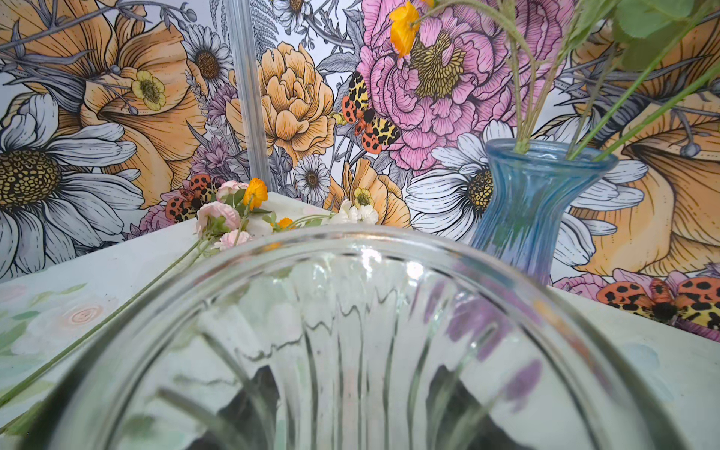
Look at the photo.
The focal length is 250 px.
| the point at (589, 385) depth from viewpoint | 7 centimeters |
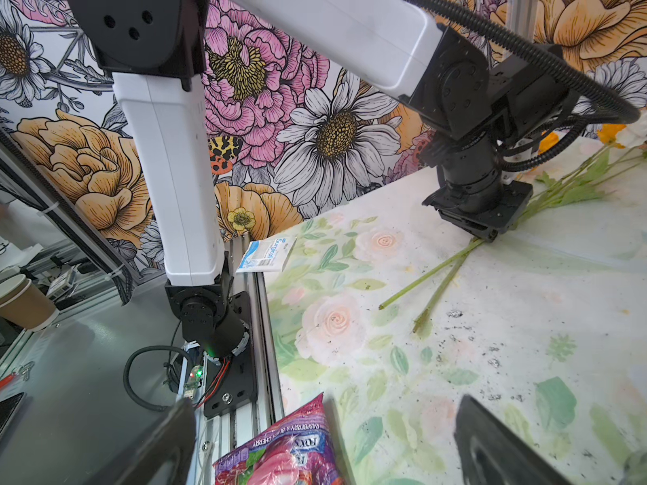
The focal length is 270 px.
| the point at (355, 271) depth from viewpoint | 46 centimeters |
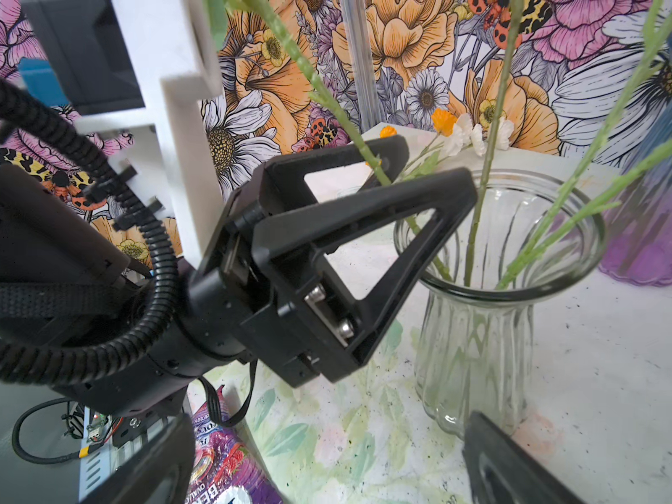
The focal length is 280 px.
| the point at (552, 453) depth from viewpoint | 24 centimeters |
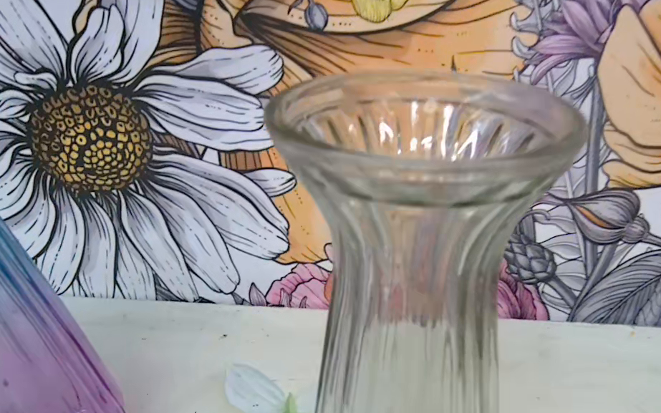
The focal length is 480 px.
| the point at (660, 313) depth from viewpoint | 41 centimeters |
